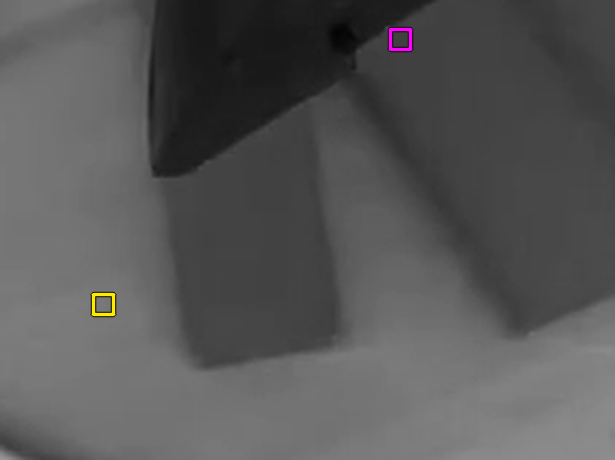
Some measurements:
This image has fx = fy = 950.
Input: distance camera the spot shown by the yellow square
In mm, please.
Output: 157mm
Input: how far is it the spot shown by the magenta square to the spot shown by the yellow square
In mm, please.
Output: 63mm
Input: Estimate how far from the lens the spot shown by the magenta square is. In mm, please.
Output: 153mm
